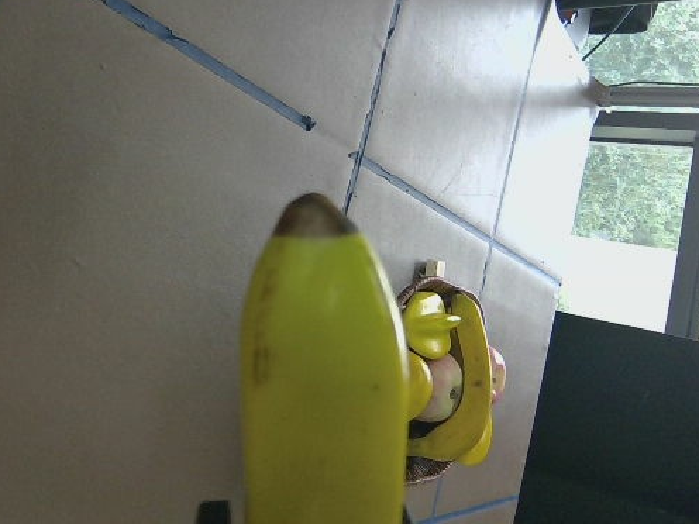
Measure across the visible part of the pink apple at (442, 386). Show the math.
True size ≈ 6.9 cm
Edge pixels: (436, 420), (449, 355)
Size in pixels = sqrt((449 - 436)^2 + (420 - 355)^2) = 66 px
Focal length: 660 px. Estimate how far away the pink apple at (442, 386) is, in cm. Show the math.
Distance from the camera = focal length * true size / size in pixels = 660 * 6.9 / 66 = 69.0 cm
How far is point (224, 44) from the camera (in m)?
0.493
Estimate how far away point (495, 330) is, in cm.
100.9
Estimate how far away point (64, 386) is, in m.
0.416
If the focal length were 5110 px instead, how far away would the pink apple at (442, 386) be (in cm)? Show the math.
Distance from the camera = focal length * true size / size in pixels = 5110 * 6.9 / 66 = 534.2 cm
